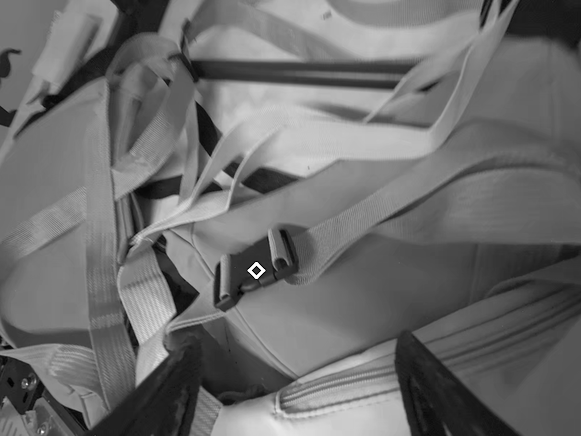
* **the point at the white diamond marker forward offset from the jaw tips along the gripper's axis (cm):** 7.2
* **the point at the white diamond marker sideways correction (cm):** 3.0 to the left
